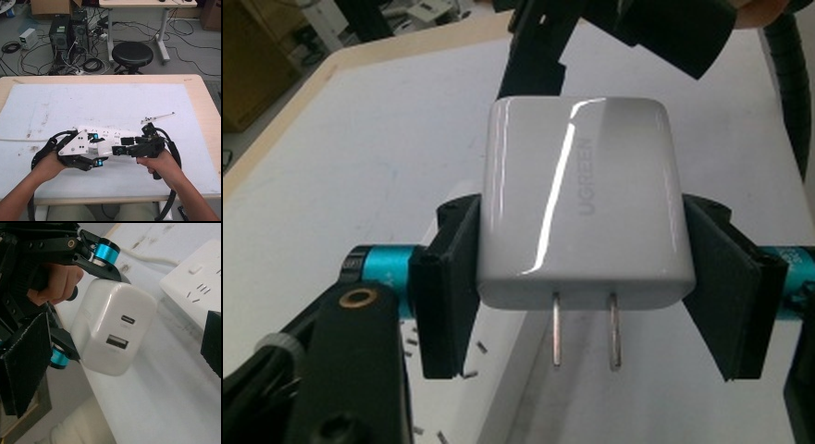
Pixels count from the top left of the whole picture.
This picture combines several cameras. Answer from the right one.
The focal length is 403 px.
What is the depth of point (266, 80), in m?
2.225
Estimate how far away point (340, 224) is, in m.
0.332
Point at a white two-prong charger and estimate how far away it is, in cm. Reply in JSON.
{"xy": [580, 198], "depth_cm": 8.3}
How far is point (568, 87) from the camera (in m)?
0.363
